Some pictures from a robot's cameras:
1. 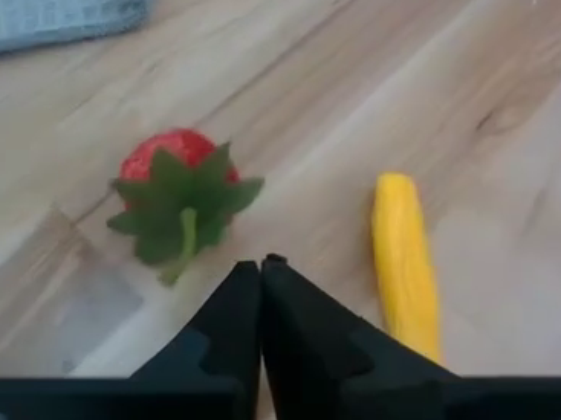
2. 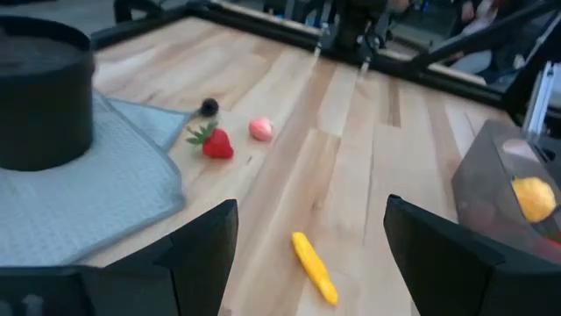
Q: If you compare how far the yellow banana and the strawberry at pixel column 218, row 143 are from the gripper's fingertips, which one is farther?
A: the strawberry
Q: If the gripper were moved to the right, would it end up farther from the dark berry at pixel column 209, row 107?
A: yes
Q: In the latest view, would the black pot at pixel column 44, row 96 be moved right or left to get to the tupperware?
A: right
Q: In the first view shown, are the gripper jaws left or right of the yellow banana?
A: left
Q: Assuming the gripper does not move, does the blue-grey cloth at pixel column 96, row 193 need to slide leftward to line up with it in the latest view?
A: no
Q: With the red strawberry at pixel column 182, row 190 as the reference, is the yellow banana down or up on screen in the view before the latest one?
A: down
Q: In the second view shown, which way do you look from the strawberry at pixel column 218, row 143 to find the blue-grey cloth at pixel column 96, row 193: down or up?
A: down
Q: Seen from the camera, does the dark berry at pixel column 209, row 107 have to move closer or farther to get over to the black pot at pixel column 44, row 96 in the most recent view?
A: closer
